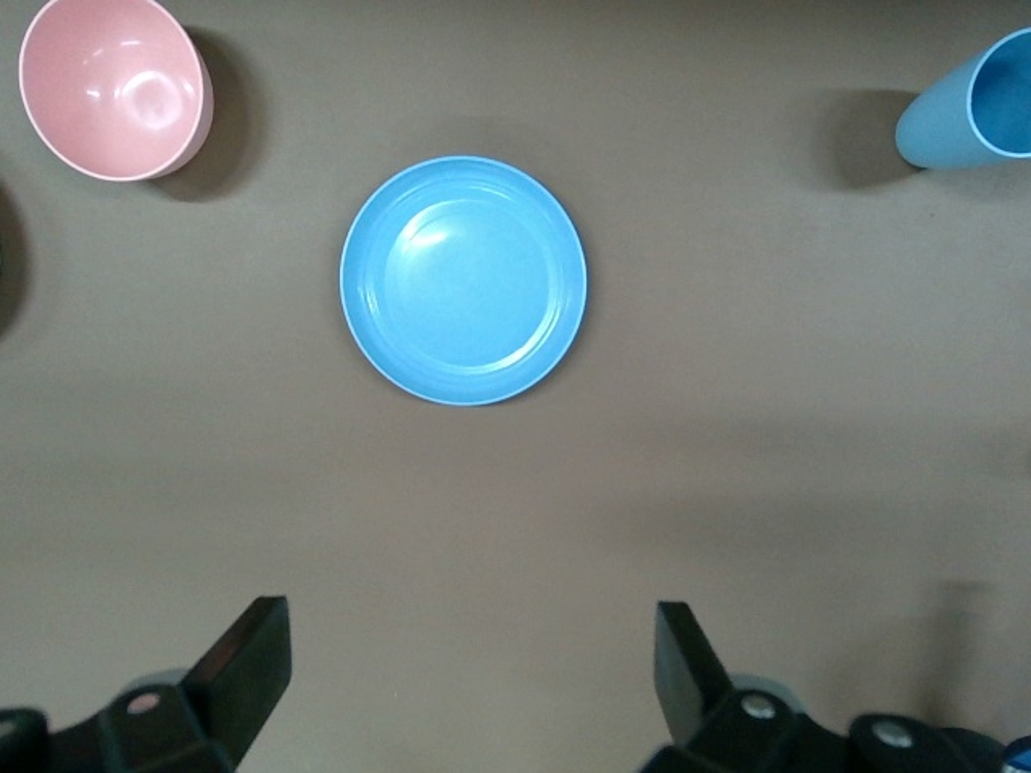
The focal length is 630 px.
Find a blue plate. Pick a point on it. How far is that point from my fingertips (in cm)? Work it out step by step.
Where the fingertips would meet: pixel (478, 616), depth ≈ 16.4 cm
Blue plate: pixel (464, 279), depth ≈ 52.0 cm
Forward = object depth − fingertip depth = 52.0 − 16.4 = 35.6 cm
Right of the fingertips ≈ -3.5 cm
Down from the fingertips ≈ -15.1 cm
Total distance = √(forward² + right² + down²) = √(35.6² + (-3.5)² + (-15.1)²) = 38.8 cm
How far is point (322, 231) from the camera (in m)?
0.52
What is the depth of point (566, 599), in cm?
57.4
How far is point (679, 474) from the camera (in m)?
0.55
